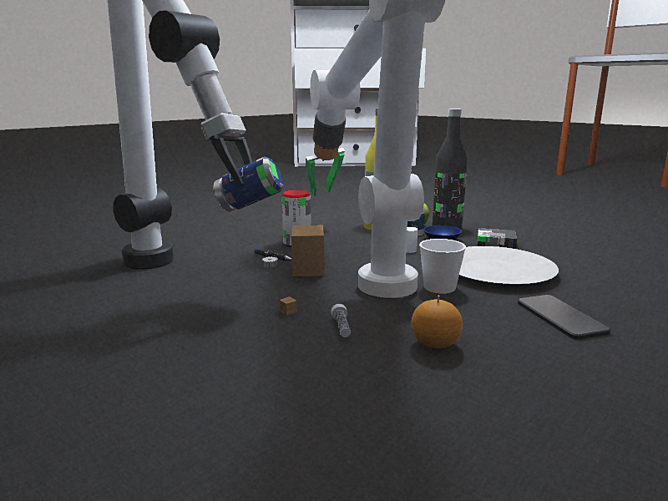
the cylinder @ x=412, y=240 to the phone @ x=564, y=316 straight line: 39.9 centimeters
the marker @ x=272, y=255 to the can @ x=295, y=212 straight line: 11.6 centimeters
the spot at x=549, y=303 to the spot at x=407, y=156 straight line: 34.2 centimeters
the spot at x=667, y=463 to the spot at x=143, y=281 straight line: 85.4 centimeters
the spot at x=118, y=161 to the spot at x=599, y=118 straight line: 226.6 centimeters
